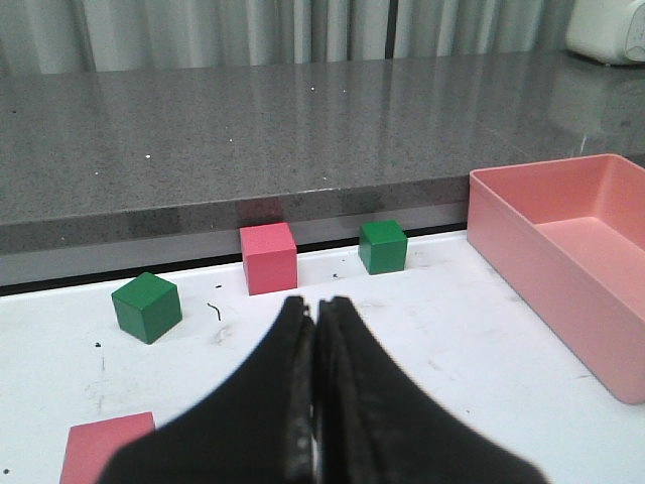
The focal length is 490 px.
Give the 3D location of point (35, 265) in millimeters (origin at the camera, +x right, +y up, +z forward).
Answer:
(-338, -54, 585)

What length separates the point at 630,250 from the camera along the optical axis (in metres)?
0.683

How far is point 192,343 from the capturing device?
1.731ft

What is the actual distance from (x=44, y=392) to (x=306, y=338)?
1.543 feet

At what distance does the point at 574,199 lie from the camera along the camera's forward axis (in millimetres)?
732

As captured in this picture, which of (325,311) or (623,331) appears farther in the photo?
(623,331)

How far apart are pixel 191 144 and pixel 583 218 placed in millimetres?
601

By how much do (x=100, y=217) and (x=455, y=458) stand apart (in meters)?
0.581

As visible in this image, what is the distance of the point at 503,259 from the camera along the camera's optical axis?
61.0cm

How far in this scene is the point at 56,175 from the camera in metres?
0.646

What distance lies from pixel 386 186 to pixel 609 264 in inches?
12.12

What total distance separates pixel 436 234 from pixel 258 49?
67.2 centimetres

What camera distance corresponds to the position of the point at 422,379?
19.28 inches

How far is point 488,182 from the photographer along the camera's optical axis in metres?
0.671

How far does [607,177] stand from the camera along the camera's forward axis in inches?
28.44

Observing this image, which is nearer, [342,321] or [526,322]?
[342,321]

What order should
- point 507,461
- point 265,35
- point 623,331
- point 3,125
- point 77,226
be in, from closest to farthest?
point 507,461 < point 623,331 < point 77,226 < point 3,125 < point 265,35

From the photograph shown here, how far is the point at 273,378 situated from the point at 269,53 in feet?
3.845

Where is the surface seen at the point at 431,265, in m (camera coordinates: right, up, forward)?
(0.141, -0.060, 0.645)

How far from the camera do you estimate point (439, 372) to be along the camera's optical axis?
0.497 m

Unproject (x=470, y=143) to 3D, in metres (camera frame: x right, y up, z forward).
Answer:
(0.229, 0.118, 0.774)

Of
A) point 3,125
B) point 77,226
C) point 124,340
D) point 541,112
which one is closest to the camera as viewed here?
point 124,340

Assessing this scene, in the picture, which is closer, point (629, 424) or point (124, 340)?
point (629, 424)
